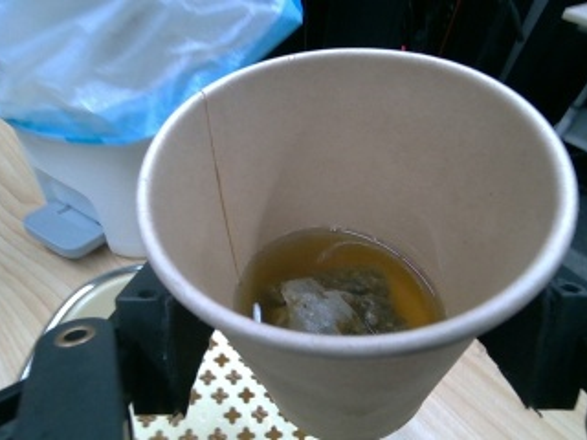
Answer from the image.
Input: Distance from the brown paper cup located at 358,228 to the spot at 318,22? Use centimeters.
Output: 190.0 centimeters
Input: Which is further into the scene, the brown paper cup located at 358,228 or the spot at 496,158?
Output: the brown paper cup located at 358,228
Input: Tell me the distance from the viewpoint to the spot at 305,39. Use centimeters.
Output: 189.0 centimeters
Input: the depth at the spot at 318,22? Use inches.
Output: 71.3 inches
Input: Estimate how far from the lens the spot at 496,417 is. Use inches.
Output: 12.1 inches
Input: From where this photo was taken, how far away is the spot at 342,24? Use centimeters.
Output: 173.7 centimeters
